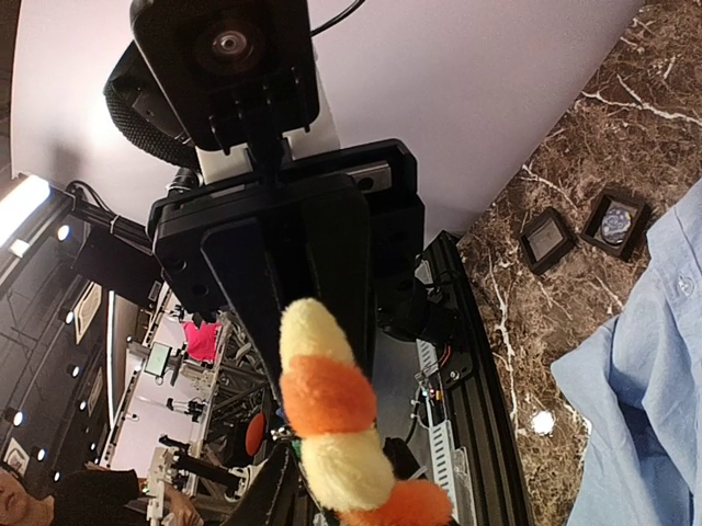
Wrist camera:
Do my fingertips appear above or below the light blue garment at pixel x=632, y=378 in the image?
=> Below.
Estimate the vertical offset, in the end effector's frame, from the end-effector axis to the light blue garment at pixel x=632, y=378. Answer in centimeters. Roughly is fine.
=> down: 9
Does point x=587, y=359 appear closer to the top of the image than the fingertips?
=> Yes.
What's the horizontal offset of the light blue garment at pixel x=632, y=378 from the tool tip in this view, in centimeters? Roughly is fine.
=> right: 23
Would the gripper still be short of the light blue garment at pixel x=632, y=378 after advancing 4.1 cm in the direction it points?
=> Yes.
